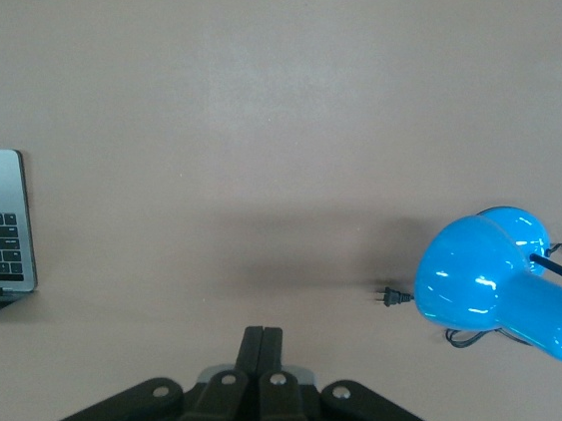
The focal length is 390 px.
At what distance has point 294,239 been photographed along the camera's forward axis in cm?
56.9

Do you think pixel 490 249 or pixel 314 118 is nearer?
pixel 490 249

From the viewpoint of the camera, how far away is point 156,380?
4.42 inches

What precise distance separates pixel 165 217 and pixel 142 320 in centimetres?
16.9

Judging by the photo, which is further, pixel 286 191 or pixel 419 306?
pixel 286 191

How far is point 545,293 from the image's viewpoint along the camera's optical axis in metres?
0.292

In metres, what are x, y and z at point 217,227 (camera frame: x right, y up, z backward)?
(-0.093, -0.026, -0.569)

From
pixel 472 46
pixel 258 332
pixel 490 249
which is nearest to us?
pixel 258 332

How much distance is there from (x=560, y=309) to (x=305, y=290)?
1.160 ft

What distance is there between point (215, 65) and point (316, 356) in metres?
0.458

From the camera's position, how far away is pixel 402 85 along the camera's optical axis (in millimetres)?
524

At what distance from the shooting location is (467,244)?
337 millimetres

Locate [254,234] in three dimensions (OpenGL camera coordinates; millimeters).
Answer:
(-39, -36, -569)

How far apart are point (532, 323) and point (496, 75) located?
369 millimetres

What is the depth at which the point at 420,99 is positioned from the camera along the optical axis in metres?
0.526

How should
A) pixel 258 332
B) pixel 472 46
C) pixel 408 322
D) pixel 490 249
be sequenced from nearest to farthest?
pixel 258 332 < pixel 490 249 < pixel 472 46 < pixel 408 322

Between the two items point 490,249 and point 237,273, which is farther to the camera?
point 237,273

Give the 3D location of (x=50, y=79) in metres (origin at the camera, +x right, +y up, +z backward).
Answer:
(-0.317, 0.180, -0.535)

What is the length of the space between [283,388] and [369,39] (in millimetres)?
503

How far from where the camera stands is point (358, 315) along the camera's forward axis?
0.590 metres

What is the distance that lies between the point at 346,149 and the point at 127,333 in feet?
1.437

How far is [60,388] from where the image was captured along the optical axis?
626mm

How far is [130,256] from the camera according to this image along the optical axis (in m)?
0.581
